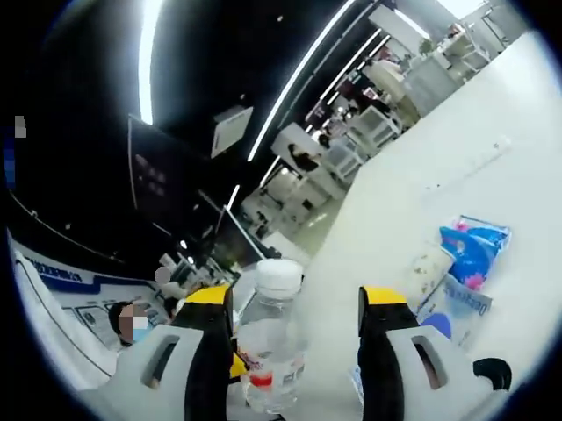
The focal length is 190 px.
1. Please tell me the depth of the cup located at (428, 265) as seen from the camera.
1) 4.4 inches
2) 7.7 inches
2) 7.7 inches
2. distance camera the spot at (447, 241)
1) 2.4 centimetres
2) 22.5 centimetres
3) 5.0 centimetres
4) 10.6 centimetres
2) 22.5 centimetres
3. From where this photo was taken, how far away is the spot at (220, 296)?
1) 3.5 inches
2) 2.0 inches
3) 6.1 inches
1) 3.5 inches
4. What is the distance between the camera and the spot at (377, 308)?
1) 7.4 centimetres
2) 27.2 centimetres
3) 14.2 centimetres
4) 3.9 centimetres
1) 7.4 centimetres
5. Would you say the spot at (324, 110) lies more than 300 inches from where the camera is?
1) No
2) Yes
1) No
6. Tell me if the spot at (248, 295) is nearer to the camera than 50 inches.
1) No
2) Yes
2) Yes
